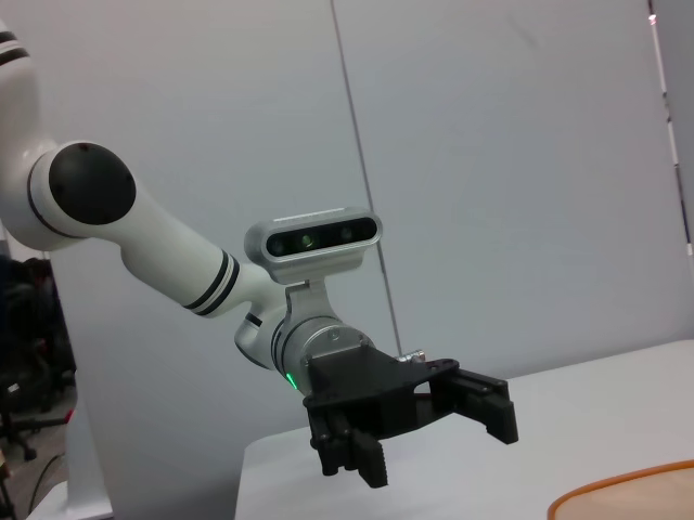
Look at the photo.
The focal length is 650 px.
Question: Can you measure pixel x=202, y=256 to pixel x=100, y=293 in cm? A rough figure will do.
Answer: 32 cm.

Question: Work out how far pixel x=656, y=393 is from the camera's viewpoint. Report lengths in cm. A rough figure will do.
Answer: 72 cm.

Question: Between pixel x=202, y=256 and pixel x=589, y=28, which is further from where the shot was taken?
Answer: Pixel x=589, y=28.

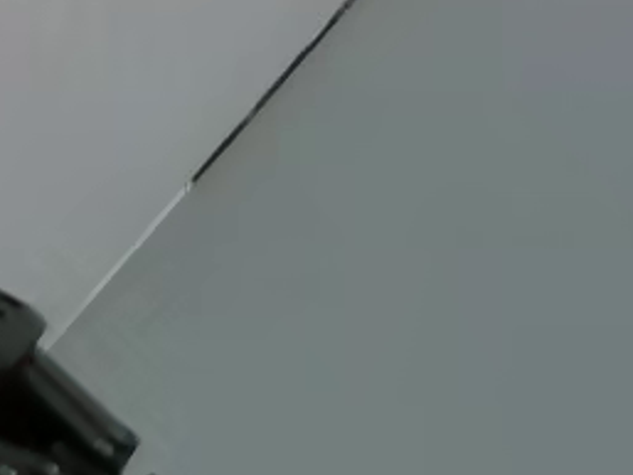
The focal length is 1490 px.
Question: Can you measure pixel x=626, y=13 to pixel x=267, y=57 in cm? A rough figure will do.
Answer: 23 cm.

Question: Work out how far pixel x=45, y=198 is from the camera's viewpoint. Report lengths in cm. A rough figure will do.
Answer: 82 cm.

